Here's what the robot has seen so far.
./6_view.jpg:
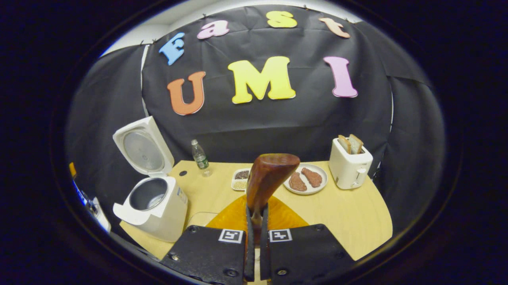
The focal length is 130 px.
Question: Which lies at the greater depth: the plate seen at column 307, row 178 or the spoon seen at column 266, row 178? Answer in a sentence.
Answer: The plate is further away.

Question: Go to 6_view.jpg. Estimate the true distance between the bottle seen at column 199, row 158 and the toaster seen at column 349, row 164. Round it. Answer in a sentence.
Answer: It comes to 65 centimeters.

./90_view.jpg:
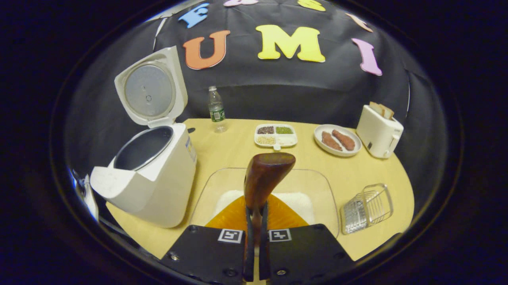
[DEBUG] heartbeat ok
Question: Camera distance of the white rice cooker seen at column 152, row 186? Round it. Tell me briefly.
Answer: Close to 13 centimeters.

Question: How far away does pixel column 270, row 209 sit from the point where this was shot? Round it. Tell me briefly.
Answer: Approximately 11 centimeters.

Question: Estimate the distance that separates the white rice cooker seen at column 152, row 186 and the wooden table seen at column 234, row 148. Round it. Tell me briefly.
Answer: Estimated: 33 centimeters.

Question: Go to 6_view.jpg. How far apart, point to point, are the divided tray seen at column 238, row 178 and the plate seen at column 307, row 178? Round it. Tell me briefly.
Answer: ~32 centimeters

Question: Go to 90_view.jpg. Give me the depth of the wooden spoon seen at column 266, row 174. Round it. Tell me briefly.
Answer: 8 centimeters from the camera.

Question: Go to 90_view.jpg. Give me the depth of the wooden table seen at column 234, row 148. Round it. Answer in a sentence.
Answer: I'd say 45 centimeters.

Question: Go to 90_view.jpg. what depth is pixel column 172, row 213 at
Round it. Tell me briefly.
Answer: Somewhere near 16 centimeters.

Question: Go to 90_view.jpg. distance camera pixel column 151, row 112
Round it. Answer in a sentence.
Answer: Pixel column 151, row 112 sits about 27 centimeters away.

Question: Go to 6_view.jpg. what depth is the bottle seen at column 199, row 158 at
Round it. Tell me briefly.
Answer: About 59 centimeters from the camera.

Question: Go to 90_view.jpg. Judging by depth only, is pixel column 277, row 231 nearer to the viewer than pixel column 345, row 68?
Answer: Yes.

